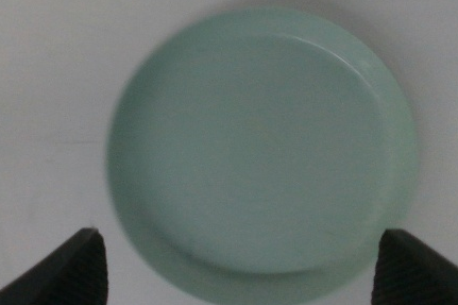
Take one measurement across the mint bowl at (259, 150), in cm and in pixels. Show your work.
Physical size ≈ 18.9 cm
Edge pixels: (174, 285), (345, 31)
Size in the image = √((345 − 174)² + (285 − 31)²) = 306 px
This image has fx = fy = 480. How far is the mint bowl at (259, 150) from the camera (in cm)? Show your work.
Depth = focal length × physical size ÷ size in the image = 480 × 18.9 ÷ 306 = 29.6 cm
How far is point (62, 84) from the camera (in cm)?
31.6
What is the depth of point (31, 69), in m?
0.32
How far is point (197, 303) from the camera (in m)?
0.28
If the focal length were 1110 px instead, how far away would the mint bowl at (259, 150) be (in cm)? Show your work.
Depth = focal length × physical size ÷ size in the image = 1110 × 18.9 ÷ 306 = 68.6 cm
